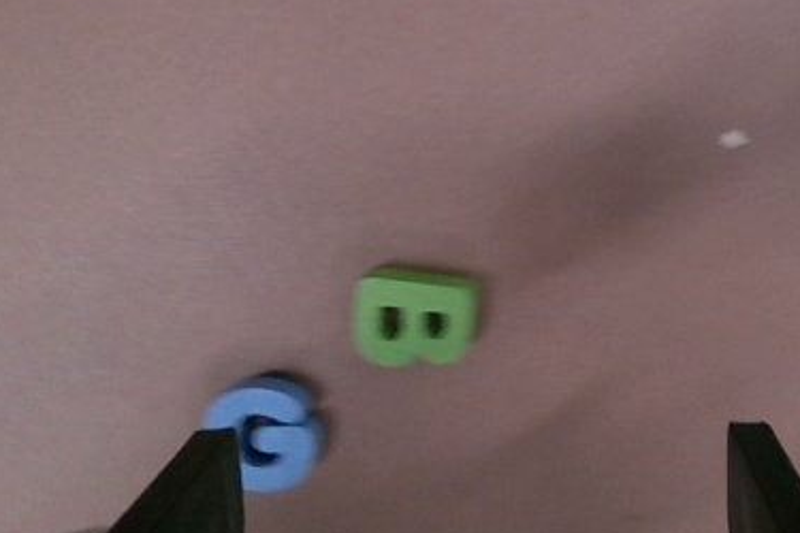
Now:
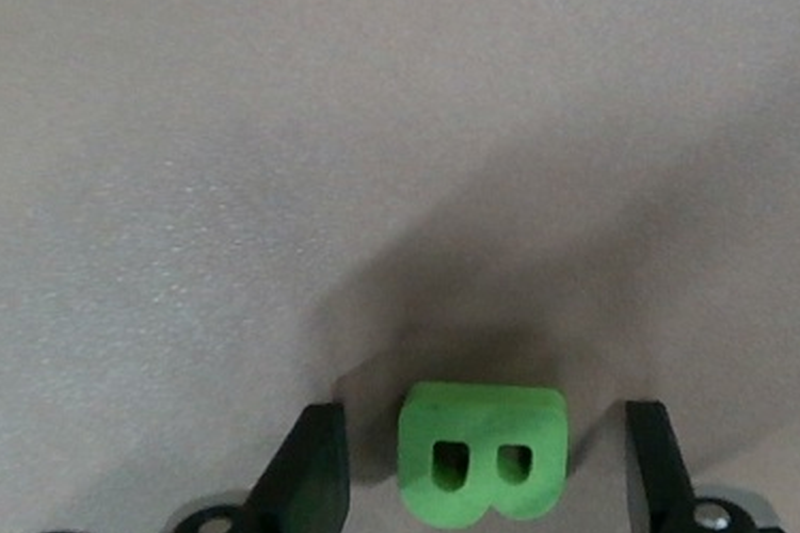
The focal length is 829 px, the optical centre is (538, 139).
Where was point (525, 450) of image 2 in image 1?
[443, 316]
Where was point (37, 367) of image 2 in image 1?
[118, 238]
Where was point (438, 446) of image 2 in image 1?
[382, 309]
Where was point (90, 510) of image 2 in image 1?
[148, 339]
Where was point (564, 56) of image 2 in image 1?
[484, 49]
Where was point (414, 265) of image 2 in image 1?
[376, 185]
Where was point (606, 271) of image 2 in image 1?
[506, 198]
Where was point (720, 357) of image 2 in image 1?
[581, 263]
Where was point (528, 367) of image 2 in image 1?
[449, 261]
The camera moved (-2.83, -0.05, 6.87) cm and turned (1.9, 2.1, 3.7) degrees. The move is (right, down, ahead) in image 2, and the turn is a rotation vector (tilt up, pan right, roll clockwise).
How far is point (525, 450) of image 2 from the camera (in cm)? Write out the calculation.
In image 1: (443, 316)
Lens distortion: small
Without the rotation = (443, 316) rotated by (-1.9, -2.1, -3.7) degrees = (424, 353)
Parallax in x = 424 - 525 = -101 px
Pixels from centre = 424 - 538 = -114 px
Depth = (focal length * move right - pixels from centre * move ahead) / parallax = (829 * (-2.83) - (-114) * 6.87) / (-101) = (-2346.07 - (-783.18)) / (-101) = -1562.89 / (-101) = 15.5 cm
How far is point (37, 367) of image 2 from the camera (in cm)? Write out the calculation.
In image 1: (118, 238)
Lens distortion: small
Without the rotation = (118, 238) rotated by (-1.9, -2.1, -3.7) degrees = (85, 297)
Parallax in y = 297 - 367 = -70 px
Pixels from centre = 297 - 139 = 158 px
Depth = (focal length * move down - pixels from centre * move ahead) / parallax = (829 * (-0.05) - 158 * 6.87) / (-70) = (-41.45 - 1085.46) / (-70) = -1126.91 / (-70) = 16.1 cm
